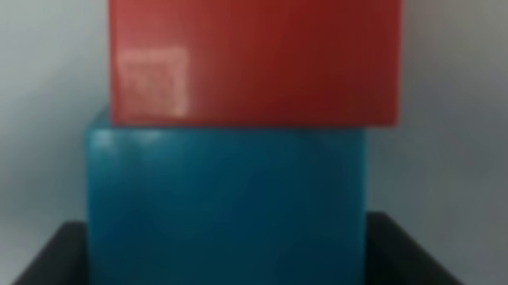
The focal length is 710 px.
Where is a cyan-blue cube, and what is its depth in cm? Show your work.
Position in the image: (228, 230)
Edge pixels: (89, 235), (363, 235)
Apparent size = 363 - 89 = 274 px
True size ≈ 4.2 cm
Distance from the camera = focal length * true size / apparent size = 710 * 4.2 / 274 = 10.9 cm
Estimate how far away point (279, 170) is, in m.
0.106
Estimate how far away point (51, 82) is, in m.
0.139
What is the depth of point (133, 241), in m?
0.109
